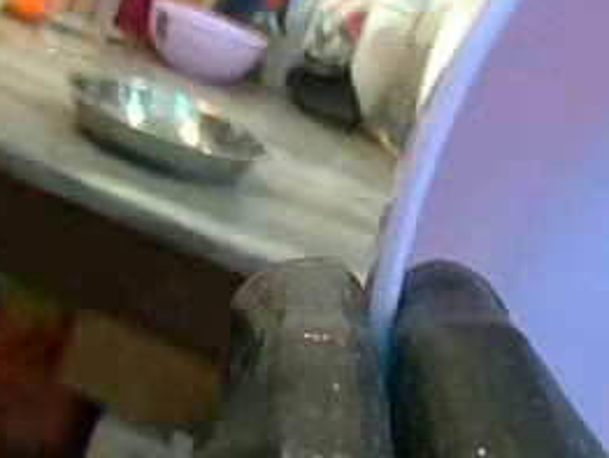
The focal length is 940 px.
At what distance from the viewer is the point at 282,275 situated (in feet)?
0.28

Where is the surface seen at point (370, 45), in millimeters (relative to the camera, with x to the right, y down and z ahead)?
(80, -224, 1168)

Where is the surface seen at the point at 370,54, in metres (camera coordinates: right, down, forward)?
(0.081, -0.213, 1.172)

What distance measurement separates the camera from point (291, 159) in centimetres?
87.1

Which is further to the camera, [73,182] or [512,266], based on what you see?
[73,182]

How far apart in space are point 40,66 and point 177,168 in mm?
257

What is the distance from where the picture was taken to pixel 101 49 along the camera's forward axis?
3.066ft

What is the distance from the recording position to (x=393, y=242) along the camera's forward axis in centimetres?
8.6

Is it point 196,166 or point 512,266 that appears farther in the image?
point 196,166

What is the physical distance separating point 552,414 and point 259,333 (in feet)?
0.08

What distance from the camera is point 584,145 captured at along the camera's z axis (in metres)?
0.12

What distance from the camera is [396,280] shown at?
0.281 feet

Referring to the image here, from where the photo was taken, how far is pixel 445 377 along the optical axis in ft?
0.23

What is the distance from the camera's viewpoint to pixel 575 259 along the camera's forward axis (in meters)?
0.12

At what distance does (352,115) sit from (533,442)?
1.08 metres

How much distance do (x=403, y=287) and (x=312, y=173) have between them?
76.8 centimetres

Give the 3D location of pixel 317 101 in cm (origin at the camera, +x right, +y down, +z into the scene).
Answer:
(1.5, -15.2, 113.4)

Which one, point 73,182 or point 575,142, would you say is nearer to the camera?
point 575,142

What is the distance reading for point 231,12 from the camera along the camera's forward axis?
117.9 centimetres

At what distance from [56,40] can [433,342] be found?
89.9 centimetres

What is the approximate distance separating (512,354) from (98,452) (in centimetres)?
112.3
